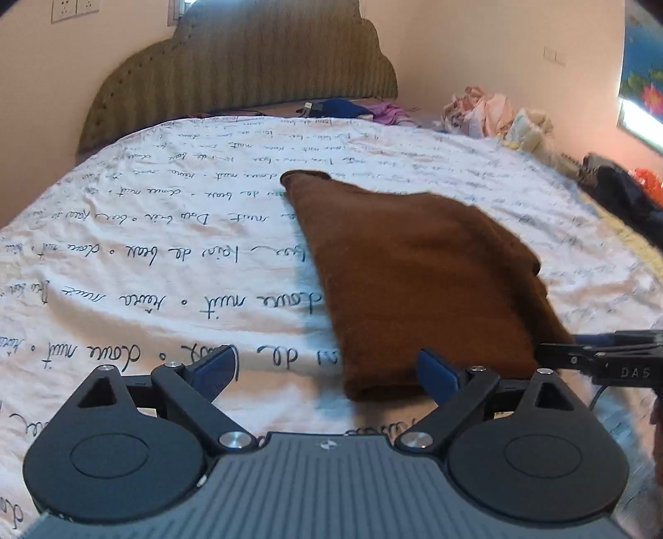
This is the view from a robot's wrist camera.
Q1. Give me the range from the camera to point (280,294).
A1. 234 mm

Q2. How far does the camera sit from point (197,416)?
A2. 64 mm

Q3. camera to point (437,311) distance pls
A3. 195 mm

